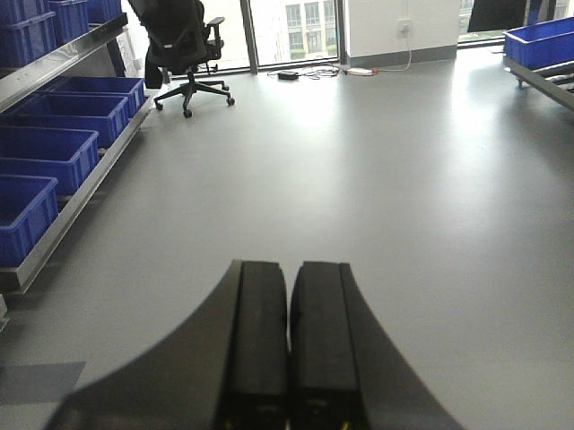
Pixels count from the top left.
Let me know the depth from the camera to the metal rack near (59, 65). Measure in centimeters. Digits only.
196.4

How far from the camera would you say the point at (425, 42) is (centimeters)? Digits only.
381.9

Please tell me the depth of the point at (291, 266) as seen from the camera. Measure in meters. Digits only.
1.676

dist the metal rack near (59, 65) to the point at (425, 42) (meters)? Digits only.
2.983

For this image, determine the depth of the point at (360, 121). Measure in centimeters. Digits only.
284.8

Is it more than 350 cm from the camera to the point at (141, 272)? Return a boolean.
false

